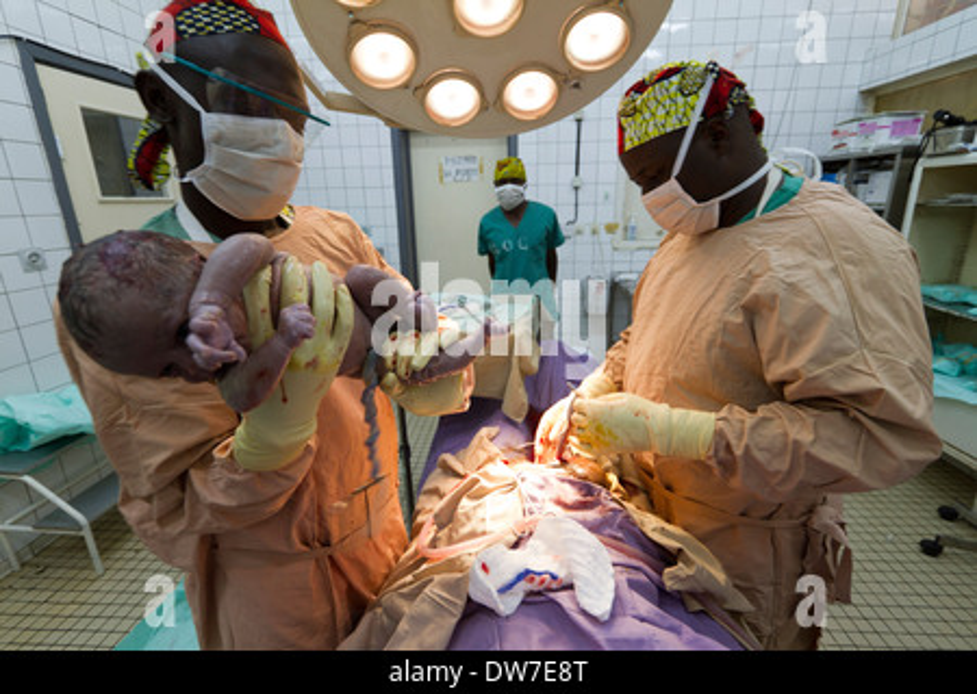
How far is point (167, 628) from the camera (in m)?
1.894
